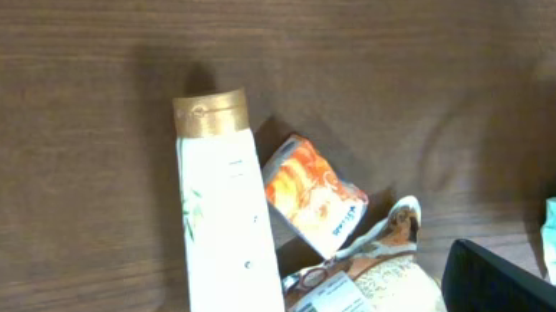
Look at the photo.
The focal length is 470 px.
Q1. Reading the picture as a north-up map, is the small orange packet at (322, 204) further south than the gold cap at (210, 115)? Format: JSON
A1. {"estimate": "yes"}

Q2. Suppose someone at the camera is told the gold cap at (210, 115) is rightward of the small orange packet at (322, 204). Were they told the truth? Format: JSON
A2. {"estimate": "no"}

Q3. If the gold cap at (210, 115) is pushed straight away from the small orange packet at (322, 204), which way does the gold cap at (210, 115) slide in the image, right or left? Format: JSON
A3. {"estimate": "left"}

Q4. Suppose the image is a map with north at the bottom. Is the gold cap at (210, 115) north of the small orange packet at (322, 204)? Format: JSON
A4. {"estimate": "no"}

